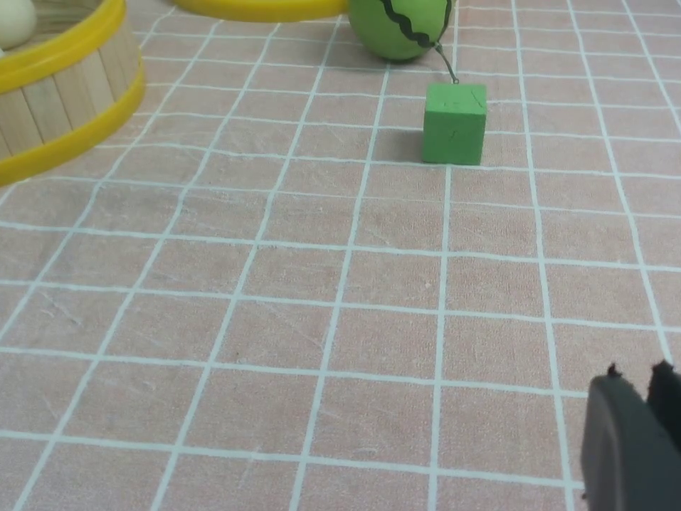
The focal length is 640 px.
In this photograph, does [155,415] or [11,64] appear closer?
[155,415]

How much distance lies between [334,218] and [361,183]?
0.04 metres

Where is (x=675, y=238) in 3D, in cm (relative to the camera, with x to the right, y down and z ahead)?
(17.4, -0.9, 32.7)

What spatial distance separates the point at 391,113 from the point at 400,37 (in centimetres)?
6.5

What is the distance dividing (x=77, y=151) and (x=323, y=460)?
267 mm

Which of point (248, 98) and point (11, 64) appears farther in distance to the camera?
point (248, 98)

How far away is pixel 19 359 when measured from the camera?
29.1 cm

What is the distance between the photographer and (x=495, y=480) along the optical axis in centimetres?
23.4

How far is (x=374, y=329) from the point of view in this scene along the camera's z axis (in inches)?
11.50

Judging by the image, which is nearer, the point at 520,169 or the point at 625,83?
the point at 520,169

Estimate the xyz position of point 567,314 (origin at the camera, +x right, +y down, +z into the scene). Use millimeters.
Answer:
(105, 27, 292)

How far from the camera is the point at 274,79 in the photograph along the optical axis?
18.75 inches

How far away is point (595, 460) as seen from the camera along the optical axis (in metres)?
0.09

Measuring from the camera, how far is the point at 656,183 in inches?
14.30

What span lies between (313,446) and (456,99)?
8.65 inches

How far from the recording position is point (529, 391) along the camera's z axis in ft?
0.86

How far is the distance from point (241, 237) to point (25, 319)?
10.7 cm

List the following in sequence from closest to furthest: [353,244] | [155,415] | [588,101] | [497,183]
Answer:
[155,415], [353,244], [497,183], [588,101]

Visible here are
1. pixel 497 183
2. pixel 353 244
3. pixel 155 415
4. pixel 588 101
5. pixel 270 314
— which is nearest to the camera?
pixel 155 415

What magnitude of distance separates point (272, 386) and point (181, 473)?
0.05 m

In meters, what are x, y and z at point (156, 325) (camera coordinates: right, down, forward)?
(-0.084, 0.032, 0.301)

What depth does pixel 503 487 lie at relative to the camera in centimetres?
23.1

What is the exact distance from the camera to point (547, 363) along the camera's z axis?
272 mm
